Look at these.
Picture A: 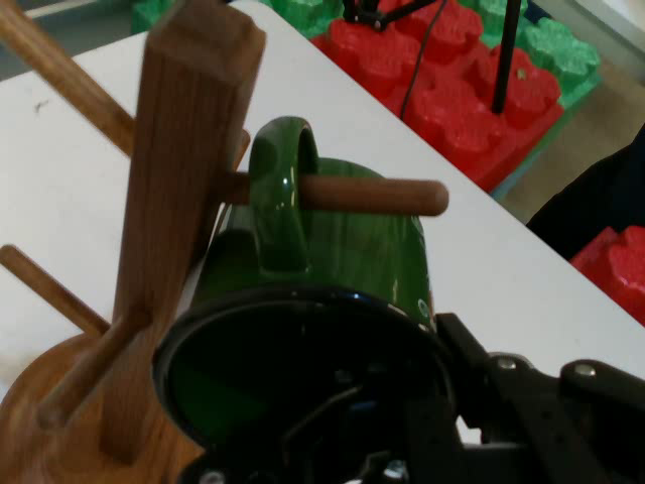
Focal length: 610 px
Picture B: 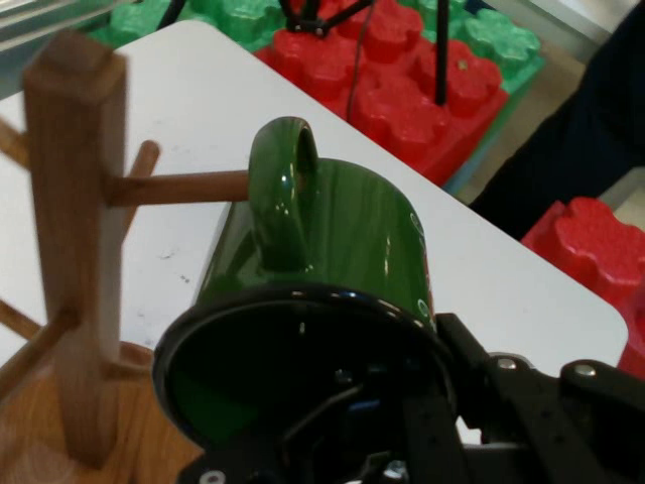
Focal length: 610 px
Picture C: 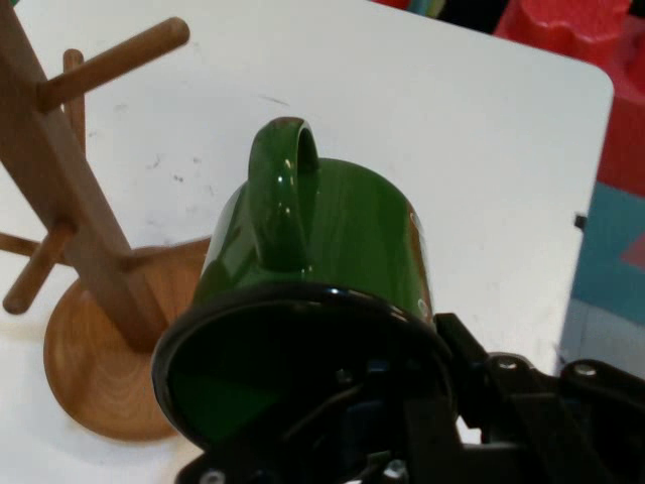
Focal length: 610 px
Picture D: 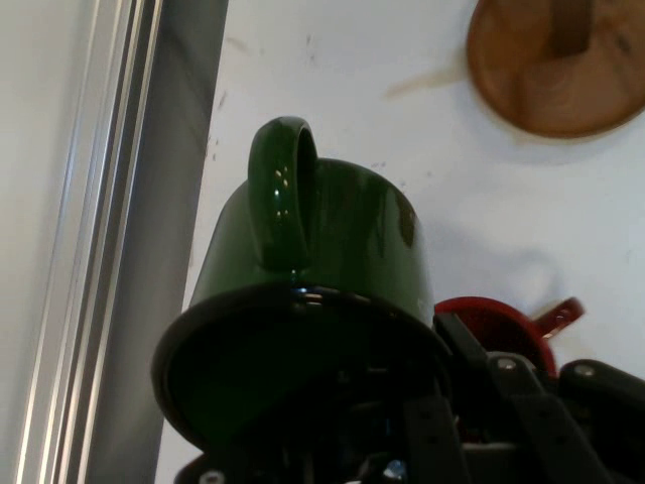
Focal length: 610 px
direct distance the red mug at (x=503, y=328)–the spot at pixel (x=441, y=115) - 188mm
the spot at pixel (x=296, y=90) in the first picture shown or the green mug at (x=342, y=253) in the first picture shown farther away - the spot at pixel (x=296, y=90) in the first picture shown
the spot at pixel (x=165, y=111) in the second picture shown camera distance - 643mm
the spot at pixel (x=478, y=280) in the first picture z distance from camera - 579mm
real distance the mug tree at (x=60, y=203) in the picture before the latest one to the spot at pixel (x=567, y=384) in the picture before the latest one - 217mm
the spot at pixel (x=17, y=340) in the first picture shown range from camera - 404mm
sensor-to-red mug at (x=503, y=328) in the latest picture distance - 411mm
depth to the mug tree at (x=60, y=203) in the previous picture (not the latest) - 266mm
